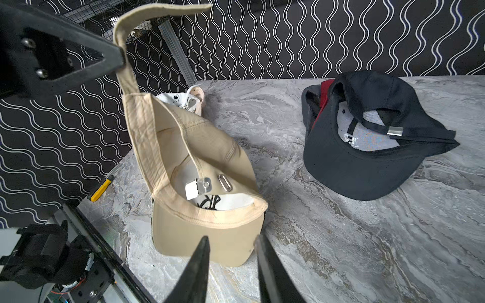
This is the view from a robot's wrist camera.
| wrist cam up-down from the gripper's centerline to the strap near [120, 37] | up 4 inches |
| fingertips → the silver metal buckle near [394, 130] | 15 inches |
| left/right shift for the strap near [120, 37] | left 4 inches |
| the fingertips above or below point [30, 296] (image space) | above |
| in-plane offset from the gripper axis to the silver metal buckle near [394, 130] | right 12 inches, down 1 inch |
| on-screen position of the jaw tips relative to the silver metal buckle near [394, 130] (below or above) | below |
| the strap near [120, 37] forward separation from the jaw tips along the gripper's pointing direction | 5 inches |
